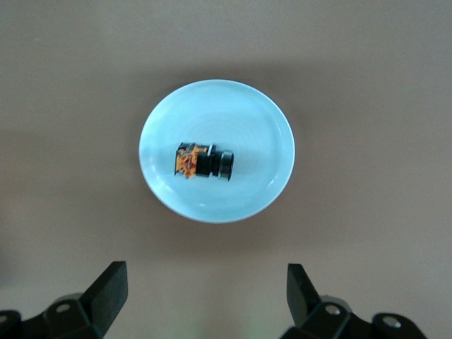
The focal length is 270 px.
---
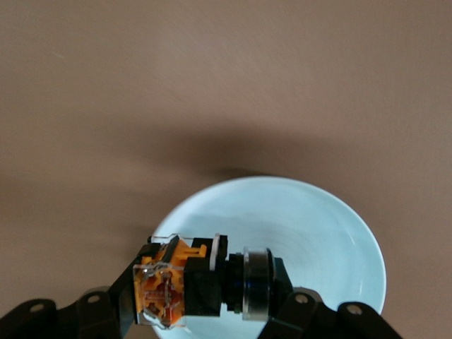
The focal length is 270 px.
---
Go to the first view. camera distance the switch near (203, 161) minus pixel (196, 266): -0.105m
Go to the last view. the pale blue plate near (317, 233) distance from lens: 0.204m
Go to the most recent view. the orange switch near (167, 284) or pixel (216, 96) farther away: Pixel (216, 96)
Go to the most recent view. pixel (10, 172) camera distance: 0.208m
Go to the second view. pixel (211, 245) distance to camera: 0.146m
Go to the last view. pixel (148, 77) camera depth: 0.187m
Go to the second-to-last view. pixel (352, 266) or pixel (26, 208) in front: Pixel (26, 208)
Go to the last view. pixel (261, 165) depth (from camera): 0.199m
